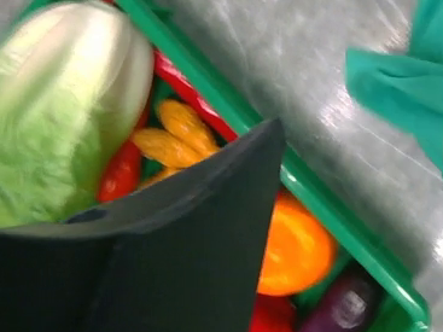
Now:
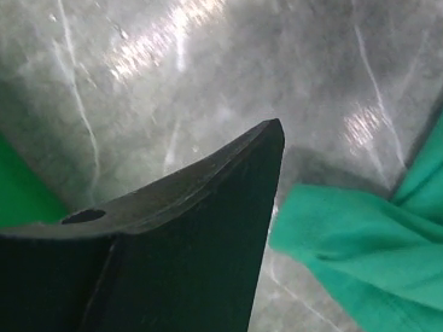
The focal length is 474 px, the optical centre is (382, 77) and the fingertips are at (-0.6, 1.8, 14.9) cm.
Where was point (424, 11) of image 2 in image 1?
out of view
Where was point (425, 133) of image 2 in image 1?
[417, 4]
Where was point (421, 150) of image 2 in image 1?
[414, 12]
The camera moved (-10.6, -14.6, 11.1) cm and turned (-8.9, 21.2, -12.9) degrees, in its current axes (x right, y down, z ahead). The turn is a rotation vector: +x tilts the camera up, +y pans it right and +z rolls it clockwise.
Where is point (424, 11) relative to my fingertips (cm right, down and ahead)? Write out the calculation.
Same point in image 1: out of view, so can't triangulate
Depth ~ 21.7 cm
Right of the camera = (x - centre x) * depth / focal length = (424 - 382) * 21.7 / 474 = 1.9 cm
Down from the camera = (y - centre y) * depth / focal length = (11 - 77) * 21.7 / 474 = -3.0 cm
Offset = (right, down, depth) - fingertips = (1.9, -3.0, 21.7) - (-0.6, 1.8, 14.9) = (2.5, -4.8, 6.8) cm
Between the fingers? no
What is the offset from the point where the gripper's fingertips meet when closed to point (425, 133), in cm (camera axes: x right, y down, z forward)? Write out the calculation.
Same point in image 1: (417, 4)
Lens distortion: small
With the camera's turn undone = (417, 4) rotated by (8.9, -21.2, 12.9) degrees = (262, -88)
Shift in y = -88 - 133 = -221 px
Pixels from centre = -88 - 77 = -165 px
Depth = (focal length * move down - pixels from centre * move ahead) / shift = (474 * (-14.6) - (-165) * 11.1) / (-221) = (-6920.4 - (-1831.5)) / (-221) = -5088.9 / (-221) = 23.0 cm
Right of the camera = (x - centre x) * depth / focal length = (425 - 382) * 23.0 / 474 = 2.1 cm
Down from the camera = (y - centre y) * depth / focal length = (133 - 77) * 23.0 / 474 = 2.7 cm
Offset = (right, down, depth) - fingertips = (2.1, 2.7, 23.0) - (-0.6, 1.8, 14.9) = (2.7, 0.9, 8.1) cm
Between the fingers? no
